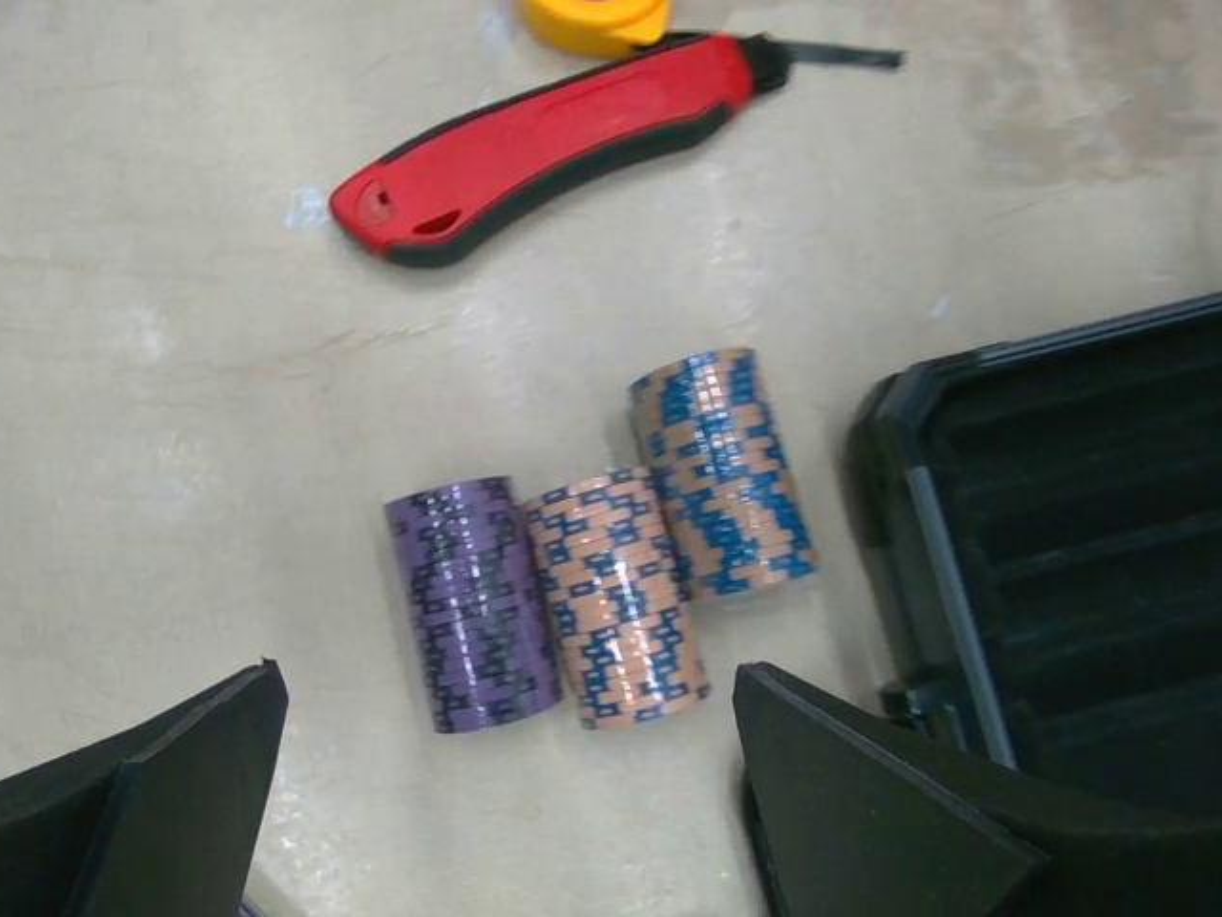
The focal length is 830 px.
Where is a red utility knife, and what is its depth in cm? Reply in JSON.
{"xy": [634, 109], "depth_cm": 26.4}
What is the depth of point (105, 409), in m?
0.278
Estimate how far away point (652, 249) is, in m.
0.277
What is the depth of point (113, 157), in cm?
28.8
